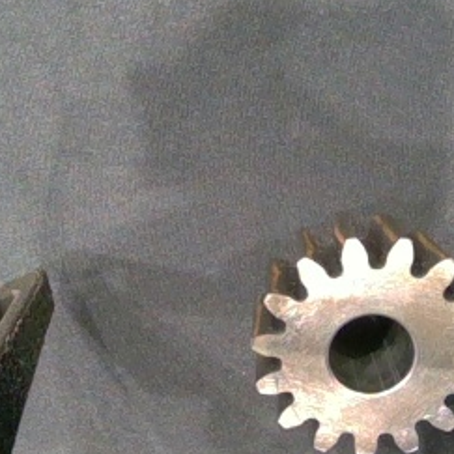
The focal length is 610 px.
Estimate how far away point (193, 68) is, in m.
0.117
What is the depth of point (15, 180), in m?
0.127
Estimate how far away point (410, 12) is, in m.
0.111
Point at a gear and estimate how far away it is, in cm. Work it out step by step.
Position in the image: (372, 346)
Opposite edges: (273, 273), (445, 399)
Size in pixels = sqrt((445 - 273)^2 + (399 - 273)^2) = 213 px
True size ≈ 3.9 cm
Depth = focal length * true size / size in pixels = 610 * 3.9 / 213 = 11.2 cm
